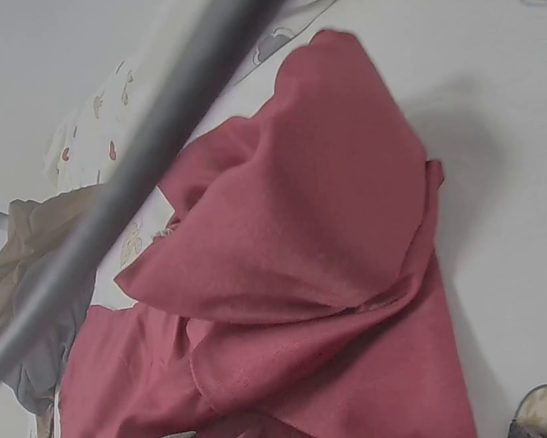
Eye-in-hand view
Pixel column 300, row 39 appears at a camera distance of 27.8 centimetres.
Of pixel column 528, row 320 and pixel column 53, row 240, the more distant from the viewpoint is pixel column 53, row 240.
The camera's distance to pixel column 473, row 219 comes out to 10.2 centimetres.
The estimated depth of pixel column 457, row 202 from the camera is 10.9 centimetres.
